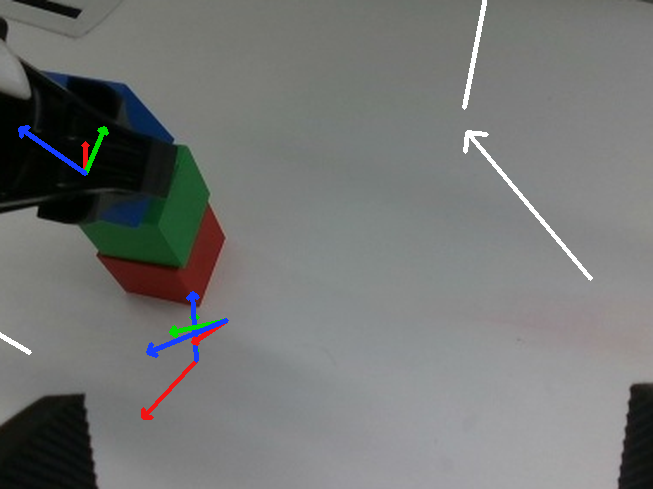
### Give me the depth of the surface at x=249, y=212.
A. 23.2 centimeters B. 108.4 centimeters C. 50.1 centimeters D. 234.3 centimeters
C

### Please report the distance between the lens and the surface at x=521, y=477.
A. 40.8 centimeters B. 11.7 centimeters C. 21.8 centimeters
A

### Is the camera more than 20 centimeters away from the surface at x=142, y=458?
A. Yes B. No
A

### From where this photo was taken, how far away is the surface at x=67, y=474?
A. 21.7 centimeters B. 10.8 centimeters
B

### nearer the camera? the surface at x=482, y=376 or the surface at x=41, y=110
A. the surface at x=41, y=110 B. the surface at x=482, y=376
A

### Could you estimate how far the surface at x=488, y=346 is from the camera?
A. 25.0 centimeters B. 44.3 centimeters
B

